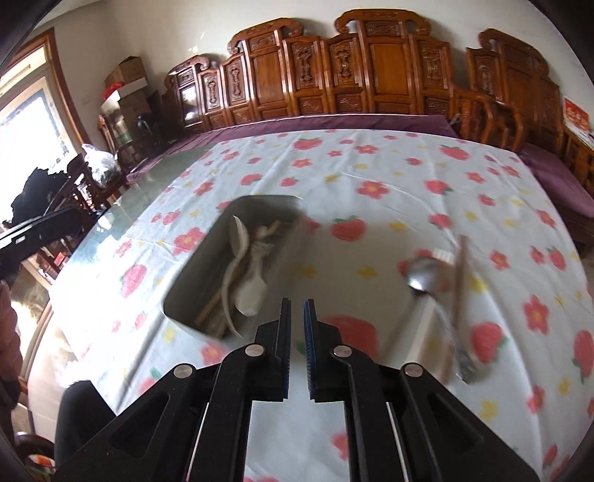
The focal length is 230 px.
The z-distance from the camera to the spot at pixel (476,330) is 180 mm.
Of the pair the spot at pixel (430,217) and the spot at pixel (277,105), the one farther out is the spot at pixel (277,105).
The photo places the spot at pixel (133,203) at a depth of 611 mm.
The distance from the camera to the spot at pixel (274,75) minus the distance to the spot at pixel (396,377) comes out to 1005 mm.
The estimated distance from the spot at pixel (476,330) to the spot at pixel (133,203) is 887 mm.
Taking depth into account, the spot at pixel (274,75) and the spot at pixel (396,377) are 1495 mm apart.
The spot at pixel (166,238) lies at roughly 410 mm from the camera.
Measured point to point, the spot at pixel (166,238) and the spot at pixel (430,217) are 476 mm apart.
